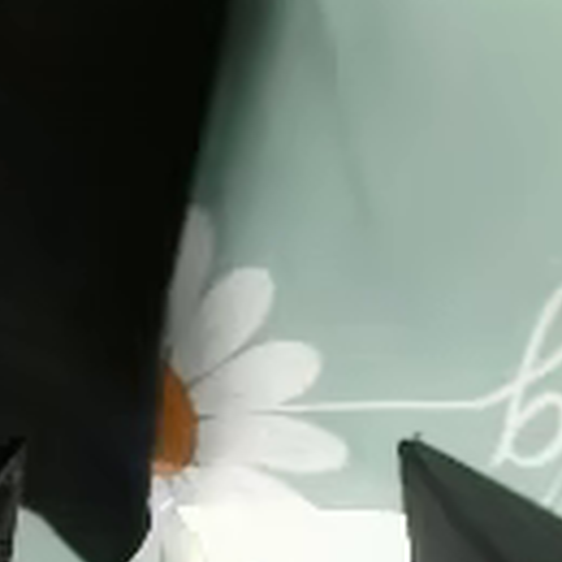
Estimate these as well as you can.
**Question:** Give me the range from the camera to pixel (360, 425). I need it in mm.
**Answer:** 239 mm

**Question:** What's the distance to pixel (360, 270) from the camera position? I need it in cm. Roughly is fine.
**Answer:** 22 cm

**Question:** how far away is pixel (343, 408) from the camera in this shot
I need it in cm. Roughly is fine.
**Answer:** 24 cm

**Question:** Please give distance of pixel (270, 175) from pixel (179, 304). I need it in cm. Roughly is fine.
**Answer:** 5 cm

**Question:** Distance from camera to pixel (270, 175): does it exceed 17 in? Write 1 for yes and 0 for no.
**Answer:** 0

